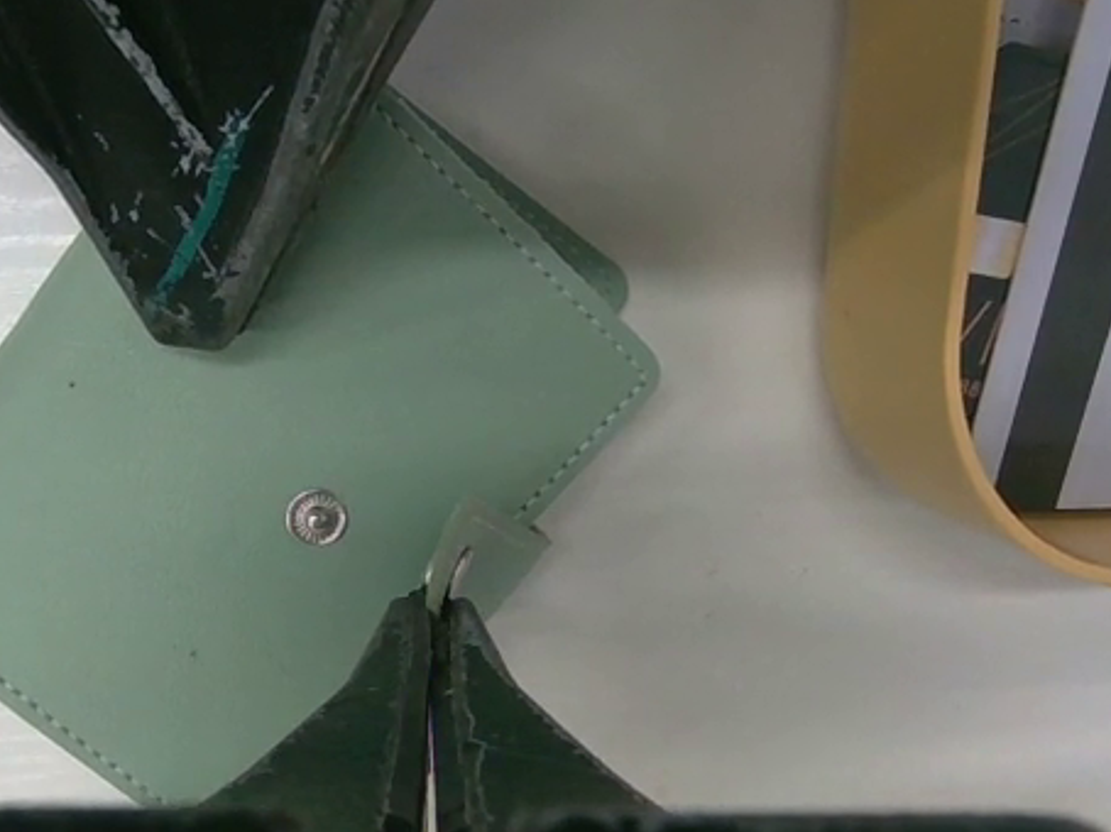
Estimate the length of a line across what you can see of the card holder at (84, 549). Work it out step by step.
Physical span ≈ 10.4 cm
Edge pixels: (10, 703), (494, 177)
Span in the image = sqrt((494 - 10)^2 + (703 - 177)^2) = 715 px
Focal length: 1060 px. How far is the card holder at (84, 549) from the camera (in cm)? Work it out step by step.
Distance = focal length * physical span / span in the image = 1060 * 10.4 / 715 = 15.4 cm
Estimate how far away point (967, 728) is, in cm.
20.5
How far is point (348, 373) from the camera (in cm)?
15.3
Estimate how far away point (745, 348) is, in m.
0.181
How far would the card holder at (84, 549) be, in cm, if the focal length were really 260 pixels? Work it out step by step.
Distance = focal length * physical span / span in the image = 260 * 10.4 / 715 = 3.8 cm
